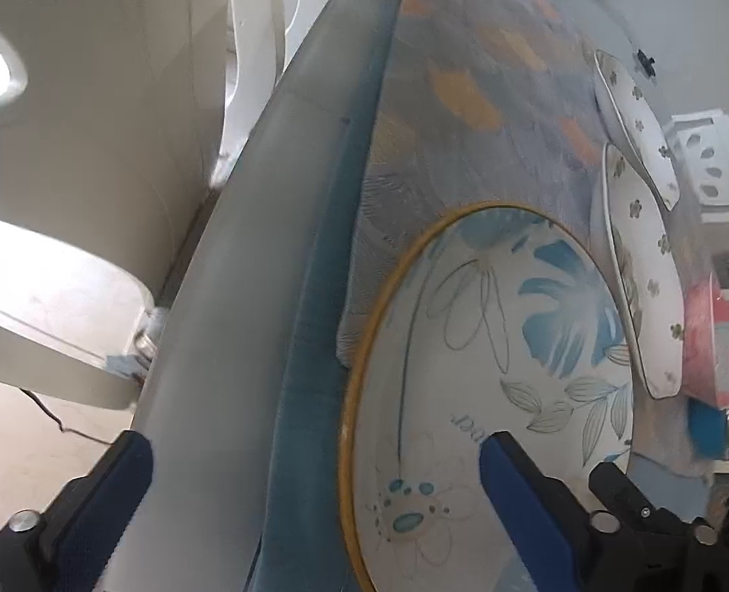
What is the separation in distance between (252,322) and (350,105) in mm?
114

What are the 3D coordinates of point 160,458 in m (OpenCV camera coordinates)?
(-0.068, 0.055, 0.119)

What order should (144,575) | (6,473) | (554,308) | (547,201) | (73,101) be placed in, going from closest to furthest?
(144,575) < (73,101) < (554,308) < (547,201) < (6,473)

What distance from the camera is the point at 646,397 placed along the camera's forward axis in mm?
302

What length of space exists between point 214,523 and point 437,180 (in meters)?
0.180

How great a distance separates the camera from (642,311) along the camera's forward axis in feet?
1.008

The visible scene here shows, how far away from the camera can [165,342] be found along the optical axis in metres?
0.129

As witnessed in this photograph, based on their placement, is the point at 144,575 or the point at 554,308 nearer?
the point at 144,575

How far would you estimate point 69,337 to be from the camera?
66.9 cm

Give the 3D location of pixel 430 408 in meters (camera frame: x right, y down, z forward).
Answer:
(0.025, 0.042, 0.151)

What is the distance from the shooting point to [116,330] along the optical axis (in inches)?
28.31

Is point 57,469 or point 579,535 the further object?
point 57,469

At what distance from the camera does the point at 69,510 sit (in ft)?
0.198

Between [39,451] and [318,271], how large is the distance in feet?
2.731

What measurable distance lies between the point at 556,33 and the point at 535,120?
23.5cm

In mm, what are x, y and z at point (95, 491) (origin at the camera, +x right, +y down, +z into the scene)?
(-58, 43, 69)

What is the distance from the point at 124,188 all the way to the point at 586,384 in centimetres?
27.6

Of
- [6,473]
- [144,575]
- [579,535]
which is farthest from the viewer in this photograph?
[6,473]

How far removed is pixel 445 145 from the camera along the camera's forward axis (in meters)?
0.207

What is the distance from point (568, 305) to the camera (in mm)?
196

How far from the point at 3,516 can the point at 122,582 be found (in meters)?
0.843

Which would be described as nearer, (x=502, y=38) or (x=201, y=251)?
(x=201, y=251)

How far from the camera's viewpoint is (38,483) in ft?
1.891
